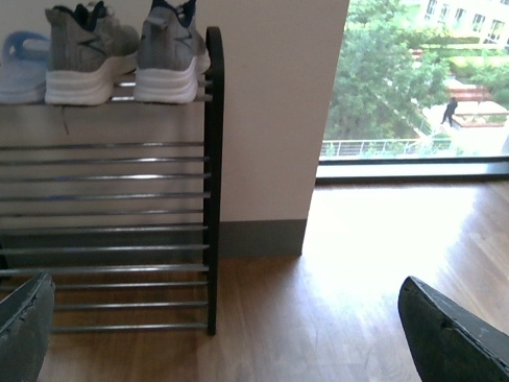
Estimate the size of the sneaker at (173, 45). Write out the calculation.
Actual size ≈ 12.5 cm
Opposite edges: (170, 103), (176, 7)
Size in the image = √((176 - 170)² + (103 - 7)²) = 96 px
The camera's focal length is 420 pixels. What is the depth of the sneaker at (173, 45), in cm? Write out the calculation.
Distance from the camera = focal length × actual size / size in the image = 420 × 12.5 / 96 = 54.7 cm
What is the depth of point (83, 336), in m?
0.873
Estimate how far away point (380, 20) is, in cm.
118.5
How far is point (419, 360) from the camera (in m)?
0.090
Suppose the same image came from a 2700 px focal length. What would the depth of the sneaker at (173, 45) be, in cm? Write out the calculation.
Distance from the camera = focal length × actual size / size in the image = 2700 × 12.5 / 96 = 351.6 cm
